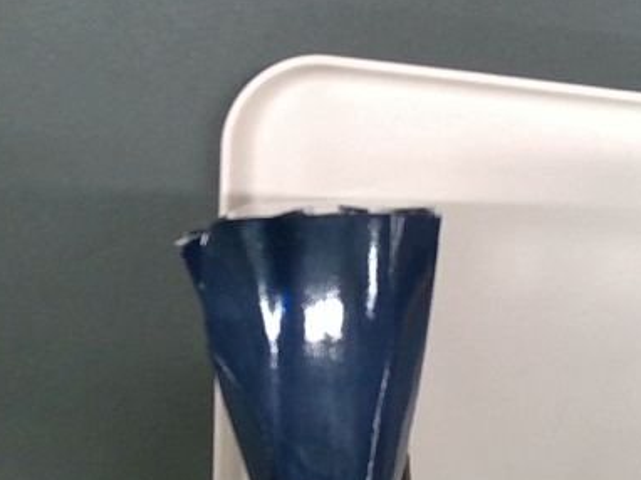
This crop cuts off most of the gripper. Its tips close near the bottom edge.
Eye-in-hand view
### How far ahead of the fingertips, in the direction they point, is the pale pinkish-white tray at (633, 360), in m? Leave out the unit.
0.087

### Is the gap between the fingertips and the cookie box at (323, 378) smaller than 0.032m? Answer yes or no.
No

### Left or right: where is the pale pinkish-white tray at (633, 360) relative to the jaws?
right

